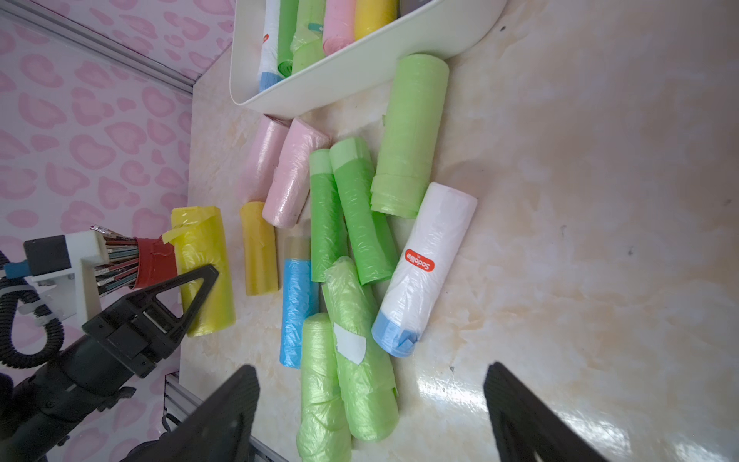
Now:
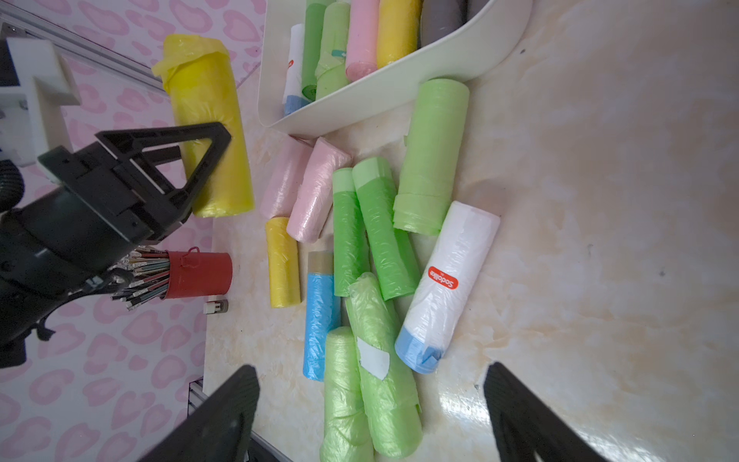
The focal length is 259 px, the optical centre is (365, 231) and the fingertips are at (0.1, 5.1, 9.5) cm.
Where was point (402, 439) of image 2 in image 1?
[377, 423]
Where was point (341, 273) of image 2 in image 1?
[319, 258]
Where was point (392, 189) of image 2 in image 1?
[370, 171]
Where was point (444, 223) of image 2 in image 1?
[422, 205]
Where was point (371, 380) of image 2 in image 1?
[347, 366]
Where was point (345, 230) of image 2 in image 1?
[322, 214]
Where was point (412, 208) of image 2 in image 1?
[390, 189]
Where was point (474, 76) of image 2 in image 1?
[455, 53]
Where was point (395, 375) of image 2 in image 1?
[372, 360]
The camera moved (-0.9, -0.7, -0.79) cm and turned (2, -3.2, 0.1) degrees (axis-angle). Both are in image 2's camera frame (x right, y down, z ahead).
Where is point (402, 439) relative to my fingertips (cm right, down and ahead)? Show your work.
Same point in image 1: (377, 423)
Lens distortion: small, but non-square pixels can throw off triangulation
Depth: about 23.7 cm
Right of the camera: about 3.3 cm
Down from the camera: about 17.7 cm
Offset = (right, down, depth) - fingertips = (3.3, 17.7, 23.7) - (0.1, 5.1, 9.5) = (3.2, 12.6, 14.2) cm
Would closing now pinch that exact spot? no
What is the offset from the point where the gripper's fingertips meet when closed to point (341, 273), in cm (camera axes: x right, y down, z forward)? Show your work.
Same point in image 1: (319, 258)
Lens distortion: small
With the camera's turn undone = (319, 258) rotated by (-2, 3.2, -0.1) degrees = (334, 267)
Shift in x = 334 - 341 = -7 px, too small to triangulate
Depth: about 30.2 cm
Right of the camera: about -2.8 cm
Down from the camera: about 4.5 cm
Offset = (right, down, depth) - fingertips = (-2.8, 4.5, 30.2) - (0.1, 5.1, 9.5) = (-2.9, -0.6, 20.7) cm
Would closing now pinch that exact spot? no
